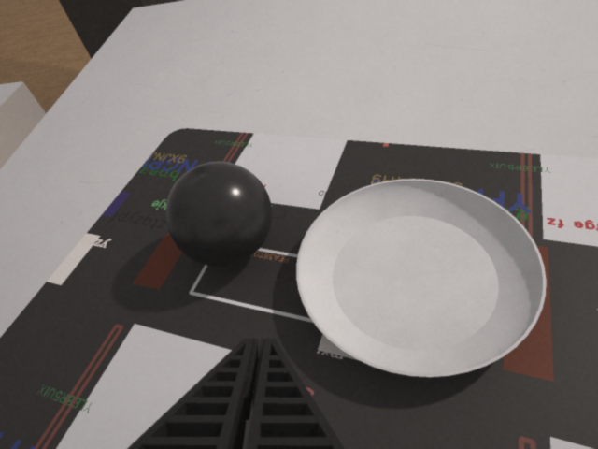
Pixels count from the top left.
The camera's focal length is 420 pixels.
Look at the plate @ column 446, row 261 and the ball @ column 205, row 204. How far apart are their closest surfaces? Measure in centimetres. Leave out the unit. 2
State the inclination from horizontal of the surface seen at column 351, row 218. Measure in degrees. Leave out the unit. 32
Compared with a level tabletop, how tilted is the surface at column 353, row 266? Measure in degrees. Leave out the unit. 0
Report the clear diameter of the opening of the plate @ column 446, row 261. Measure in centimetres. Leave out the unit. 13
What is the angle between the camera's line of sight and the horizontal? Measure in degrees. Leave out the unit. 47
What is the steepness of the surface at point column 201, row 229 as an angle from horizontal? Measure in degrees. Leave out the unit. 59
